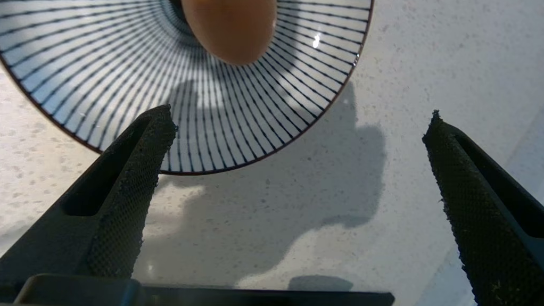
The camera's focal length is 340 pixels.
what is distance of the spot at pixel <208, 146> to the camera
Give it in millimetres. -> Around 197 mm
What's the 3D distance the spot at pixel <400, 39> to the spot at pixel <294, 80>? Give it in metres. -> Around 0.08 m
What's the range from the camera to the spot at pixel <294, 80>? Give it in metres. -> Around 0.21 m
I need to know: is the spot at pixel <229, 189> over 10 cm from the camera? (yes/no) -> Yes
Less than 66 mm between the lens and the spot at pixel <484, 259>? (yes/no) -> No
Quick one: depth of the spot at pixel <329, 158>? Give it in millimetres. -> Around 254 mm
